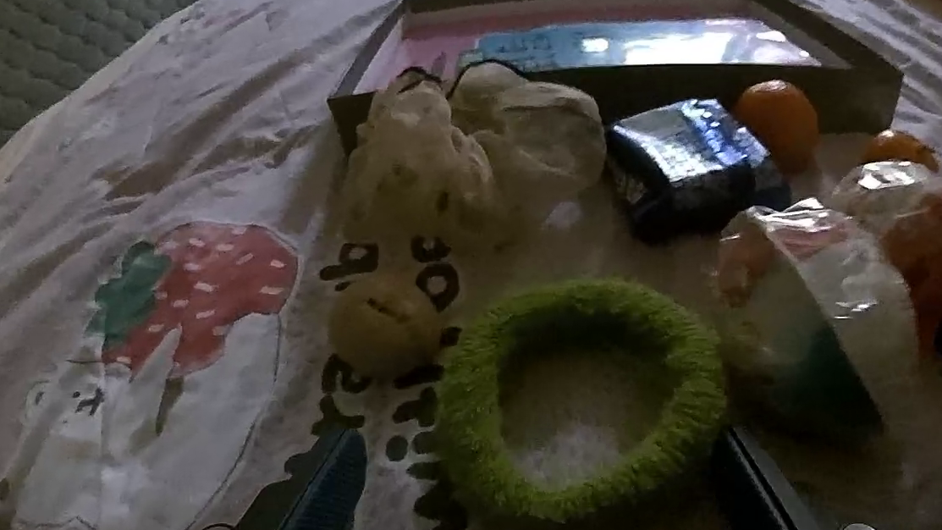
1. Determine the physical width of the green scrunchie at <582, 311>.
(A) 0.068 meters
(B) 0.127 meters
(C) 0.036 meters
A
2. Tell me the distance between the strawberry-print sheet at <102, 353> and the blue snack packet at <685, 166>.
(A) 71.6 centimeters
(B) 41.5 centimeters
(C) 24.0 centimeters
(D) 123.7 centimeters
C
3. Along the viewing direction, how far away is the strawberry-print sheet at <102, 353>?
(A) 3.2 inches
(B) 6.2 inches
B
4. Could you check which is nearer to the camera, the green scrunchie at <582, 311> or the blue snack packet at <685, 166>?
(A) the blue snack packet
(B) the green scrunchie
B
